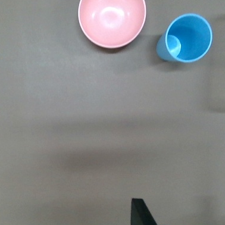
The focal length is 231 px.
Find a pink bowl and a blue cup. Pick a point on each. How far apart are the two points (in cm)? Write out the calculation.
Pink bowl: pixel (112, 11), depth ~ 49.3 cm
Blue cup: pixel (186, 38), depth ~ 47.6 cm
Gap in the image plane ~ 16.5 cm
Depth gap = 49.3 - 47.6 = 1.7 cm
Total distance = sqrt(gap in the image plane**2 + depth gap**2) = sqrt(16.5**2 + 1.7**2) = 16.6 cm
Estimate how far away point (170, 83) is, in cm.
52.5
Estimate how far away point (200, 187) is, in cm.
55.8
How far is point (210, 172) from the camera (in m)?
0.552
